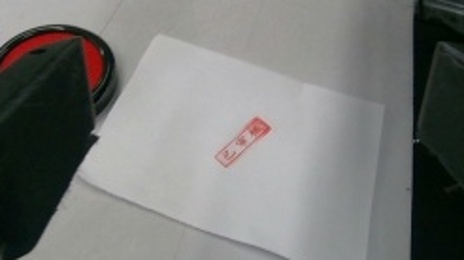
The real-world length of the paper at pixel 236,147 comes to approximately 15 centimetres.
